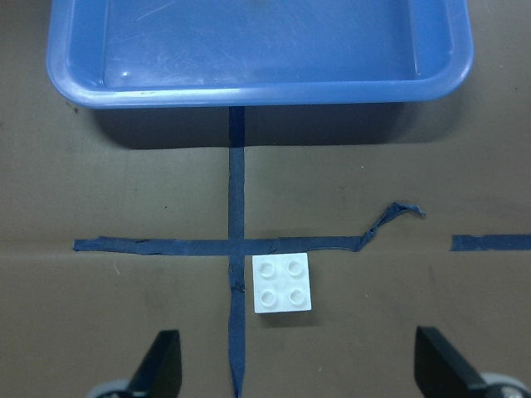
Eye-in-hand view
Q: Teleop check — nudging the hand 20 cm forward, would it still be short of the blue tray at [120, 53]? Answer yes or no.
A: No.
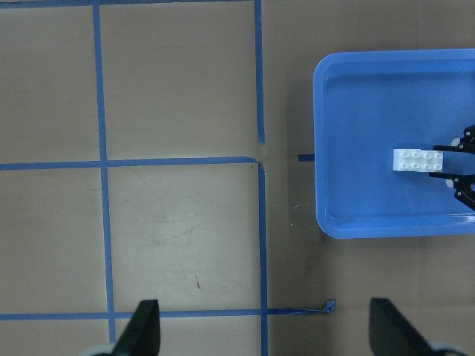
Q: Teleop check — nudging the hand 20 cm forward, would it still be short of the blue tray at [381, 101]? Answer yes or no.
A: Yes.
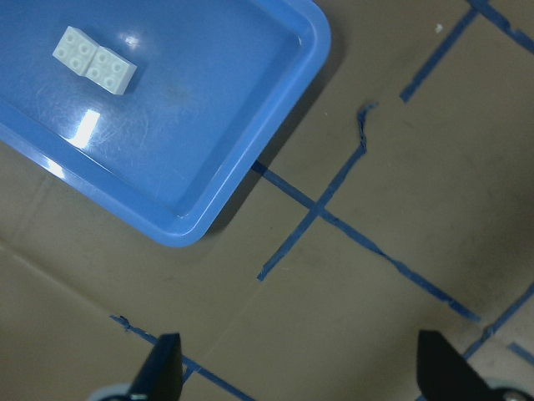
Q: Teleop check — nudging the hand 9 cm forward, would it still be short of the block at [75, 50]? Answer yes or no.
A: Yes.
